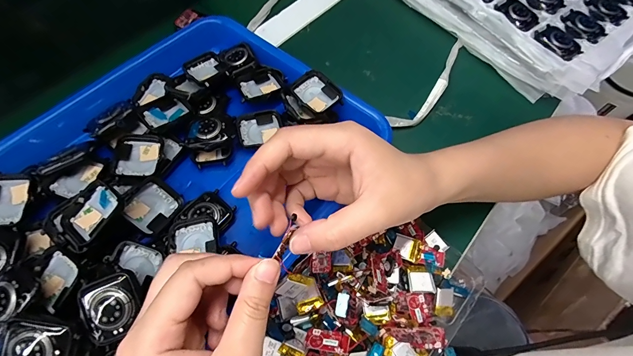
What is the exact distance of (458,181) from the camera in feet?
0.73

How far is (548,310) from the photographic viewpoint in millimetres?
644

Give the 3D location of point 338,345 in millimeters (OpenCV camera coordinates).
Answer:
(14, 110, 212)

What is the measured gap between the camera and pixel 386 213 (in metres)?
0.19

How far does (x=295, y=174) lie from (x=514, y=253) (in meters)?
0.71

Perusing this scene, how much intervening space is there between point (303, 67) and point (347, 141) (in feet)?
0.53

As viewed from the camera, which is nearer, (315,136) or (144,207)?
(315,136)

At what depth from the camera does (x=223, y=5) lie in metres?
0.94

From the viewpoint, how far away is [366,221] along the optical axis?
0.18 meters

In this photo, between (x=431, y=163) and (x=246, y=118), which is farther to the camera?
(x=246, y=118)

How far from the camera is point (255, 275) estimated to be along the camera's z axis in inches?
6.71

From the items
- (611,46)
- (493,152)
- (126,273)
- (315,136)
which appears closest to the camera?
(315,136)

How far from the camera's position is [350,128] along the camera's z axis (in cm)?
19.3

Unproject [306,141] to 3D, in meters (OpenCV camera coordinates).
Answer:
(-0.006, -0.021, 0.183)

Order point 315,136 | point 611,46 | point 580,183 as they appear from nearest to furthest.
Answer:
point 315,136
point 580,183
point 611,46

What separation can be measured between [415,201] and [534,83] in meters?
0.27

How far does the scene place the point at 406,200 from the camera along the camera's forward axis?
0.19 metres

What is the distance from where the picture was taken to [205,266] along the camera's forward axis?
0.538 ft

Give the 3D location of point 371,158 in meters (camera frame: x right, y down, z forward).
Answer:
(0.033, -0.012, 0.192)

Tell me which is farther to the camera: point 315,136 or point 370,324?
point 370,324

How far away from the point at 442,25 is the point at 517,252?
0.58 m

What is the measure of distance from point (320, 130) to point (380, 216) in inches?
2.38

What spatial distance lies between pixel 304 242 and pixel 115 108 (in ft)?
0.76
